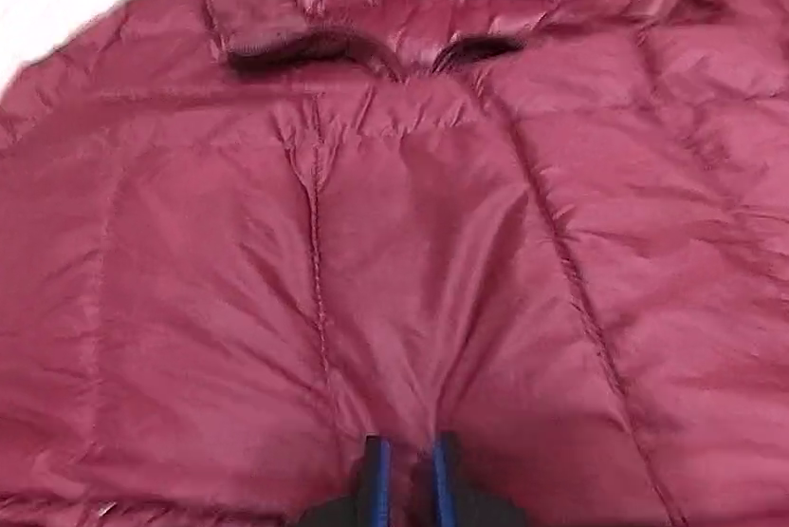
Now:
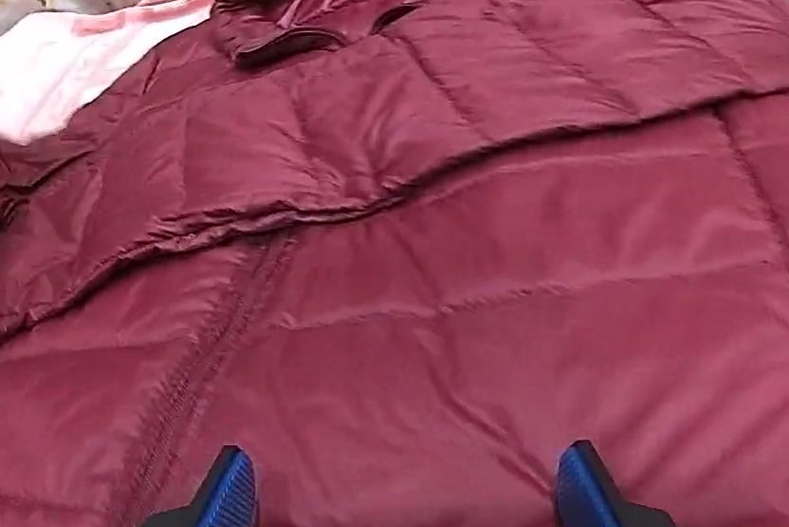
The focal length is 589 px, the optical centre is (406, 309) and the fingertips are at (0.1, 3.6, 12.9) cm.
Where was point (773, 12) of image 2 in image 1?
out of view
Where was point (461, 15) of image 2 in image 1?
[600, 93]
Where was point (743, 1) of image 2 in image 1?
out of view
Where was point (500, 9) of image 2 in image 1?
[667, 105]
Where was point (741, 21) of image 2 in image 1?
out of view
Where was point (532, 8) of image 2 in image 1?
[718, 122]
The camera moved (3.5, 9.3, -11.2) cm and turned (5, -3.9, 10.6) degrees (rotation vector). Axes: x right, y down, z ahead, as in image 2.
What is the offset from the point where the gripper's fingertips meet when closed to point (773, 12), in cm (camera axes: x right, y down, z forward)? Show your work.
In image 1: out of view, so can't triangulate
Depth by eye ~ 21.5 cm
Right of the camera ~ 17.6 cm
Down from the camera ~ -14.2 cm
From the fingertips = (right, down, depth) - fingertips = (17.6, -14.2, 21.5) - (0.1, 3.6, 12.9) = (17.5, -17.8, 8.6) cm
Would the fingertips close on that exact spot? no
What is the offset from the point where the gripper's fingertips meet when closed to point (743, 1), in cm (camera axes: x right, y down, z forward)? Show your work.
In image 1: out of view, so can't triangulate
Depth by eye ~ 22.6 cm
Right of the camera ~ 16.6 cm
Down from the camera ~ -15.2 cm
From the fingertips = (right, down, depth) - fingertips = (16.6, -15.2, 22.6) - (0.1, 3.6, 12.9) = (16.5, -18.8, 9.7) cm
Would the fingertips close on that exact spot? no
